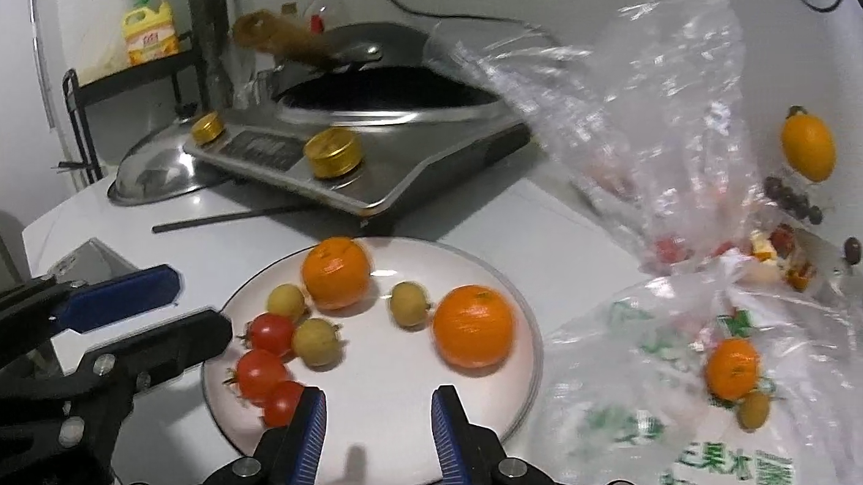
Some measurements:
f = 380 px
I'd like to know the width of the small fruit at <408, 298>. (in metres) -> ~0.022 m
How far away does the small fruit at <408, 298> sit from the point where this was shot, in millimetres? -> ~215 mm
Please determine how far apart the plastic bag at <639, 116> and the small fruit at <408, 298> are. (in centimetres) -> ~25.7 cm
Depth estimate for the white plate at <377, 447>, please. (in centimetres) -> ~16.7 cm
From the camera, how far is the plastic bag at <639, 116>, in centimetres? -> ~23.5 cm
